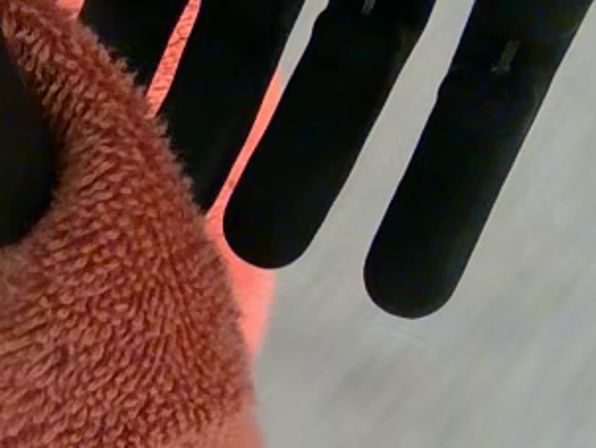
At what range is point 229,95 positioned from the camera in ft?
0.486

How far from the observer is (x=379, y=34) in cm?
14.5

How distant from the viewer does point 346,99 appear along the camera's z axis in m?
0.147

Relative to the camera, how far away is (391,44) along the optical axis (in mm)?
146
